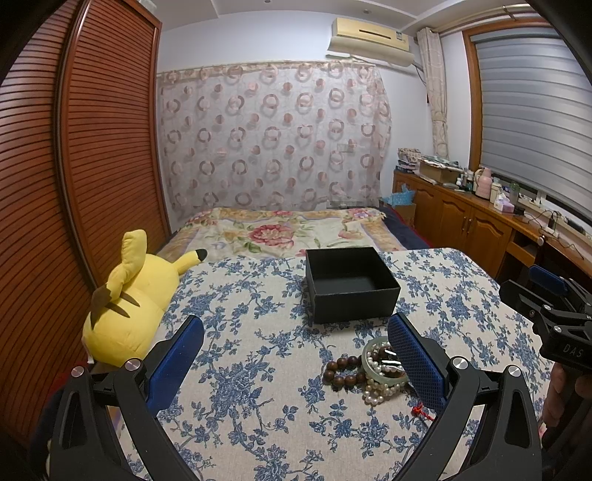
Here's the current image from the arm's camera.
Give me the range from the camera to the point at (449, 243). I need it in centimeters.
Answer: 148.9 cm
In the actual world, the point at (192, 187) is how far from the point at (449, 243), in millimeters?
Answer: 2372 mm
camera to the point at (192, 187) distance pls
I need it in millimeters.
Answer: 2047 mm
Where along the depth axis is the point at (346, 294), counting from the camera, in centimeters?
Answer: 29.8 cm
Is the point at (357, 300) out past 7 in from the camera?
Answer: Yes
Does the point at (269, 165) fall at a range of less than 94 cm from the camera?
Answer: No
